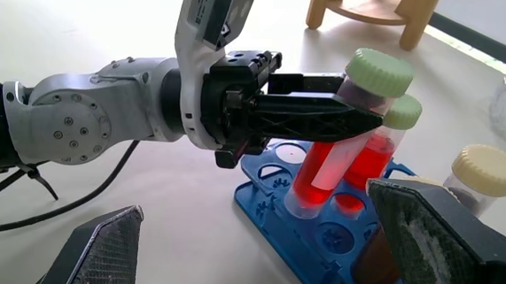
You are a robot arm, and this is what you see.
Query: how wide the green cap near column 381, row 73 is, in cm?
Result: 3.2 centimetres
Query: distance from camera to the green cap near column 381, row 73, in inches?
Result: 7.0 inches
